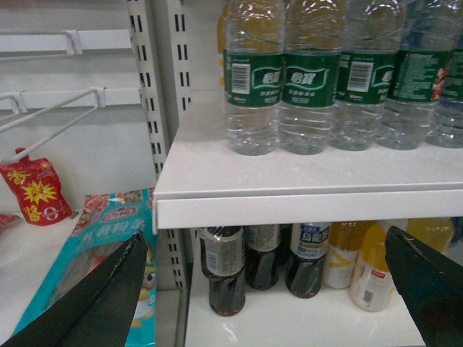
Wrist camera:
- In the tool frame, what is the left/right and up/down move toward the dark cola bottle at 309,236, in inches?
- It's 4.2 in right and 9.2 in down.
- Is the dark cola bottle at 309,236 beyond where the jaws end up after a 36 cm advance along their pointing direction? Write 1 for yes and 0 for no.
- 0
